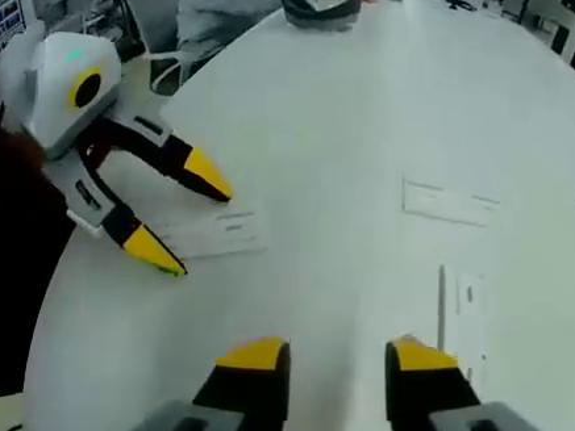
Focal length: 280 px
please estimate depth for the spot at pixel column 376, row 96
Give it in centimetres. 30.8 centimetres
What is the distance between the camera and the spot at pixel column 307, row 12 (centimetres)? 43.0 centimetres
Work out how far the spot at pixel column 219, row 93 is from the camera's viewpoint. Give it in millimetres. 327 millimetres
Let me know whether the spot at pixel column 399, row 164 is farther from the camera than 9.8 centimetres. Yes
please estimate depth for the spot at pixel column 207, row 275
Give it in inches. 7.5 inches
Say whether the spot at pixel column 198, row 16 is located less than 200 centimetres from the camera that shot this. Yes
